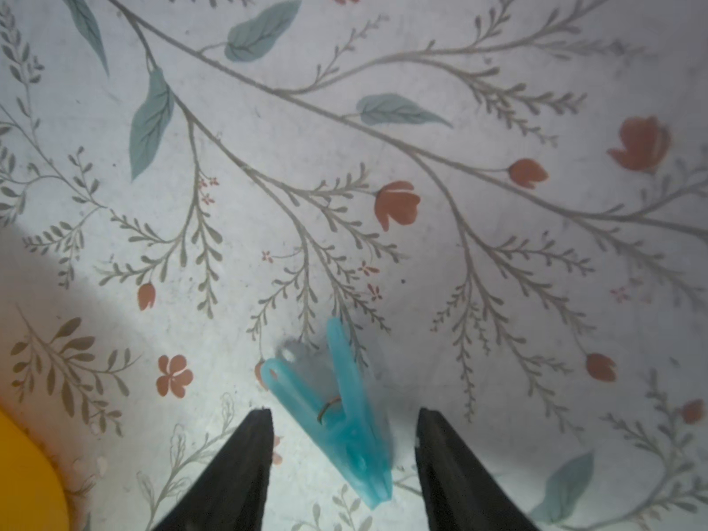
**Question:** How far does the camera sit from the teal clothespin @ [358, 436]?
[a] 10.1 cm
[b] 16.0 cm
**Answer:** a

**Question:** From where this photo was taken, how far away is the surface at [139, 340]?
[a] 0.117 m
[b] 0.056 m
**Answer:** a

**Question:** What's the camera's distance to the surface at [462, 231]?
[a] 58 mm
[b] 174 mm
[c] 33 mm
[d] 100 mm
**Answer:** d

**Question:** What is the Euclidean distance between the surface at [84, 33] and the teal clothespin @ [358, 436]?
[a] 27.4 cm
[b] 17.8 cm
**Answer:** b

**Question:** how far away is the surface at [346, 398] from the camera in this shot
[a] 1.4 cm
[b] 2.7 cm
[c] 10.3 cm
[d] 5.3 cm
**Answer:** c

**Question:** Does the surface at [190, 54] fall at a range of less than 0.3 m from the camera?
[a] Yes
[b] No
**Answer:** a

